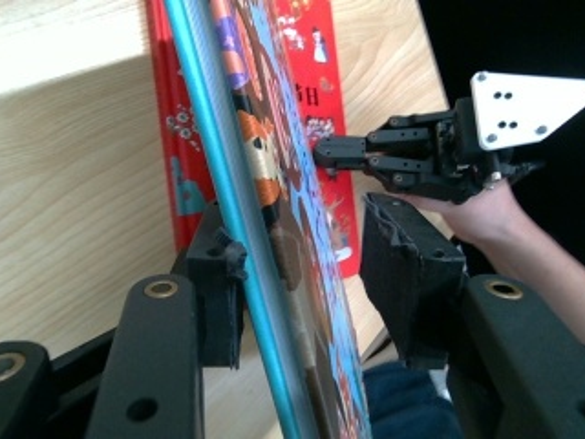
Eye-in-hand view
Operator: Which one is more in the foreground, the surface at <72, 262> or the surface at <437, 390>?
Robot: surface at <72, 262>
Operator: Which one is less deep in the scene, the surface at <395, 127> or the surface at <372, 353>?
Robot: surface at <395, 127>
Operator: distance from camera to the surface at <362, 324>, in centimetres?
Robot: 37.2
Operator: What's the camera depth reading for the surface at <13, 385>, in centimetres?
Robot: 4.9
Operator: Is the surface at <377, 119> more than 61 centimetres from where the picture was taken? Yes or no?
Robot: no
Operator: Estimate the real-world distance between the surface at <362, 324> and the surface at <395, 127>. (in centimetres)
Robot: 17.9
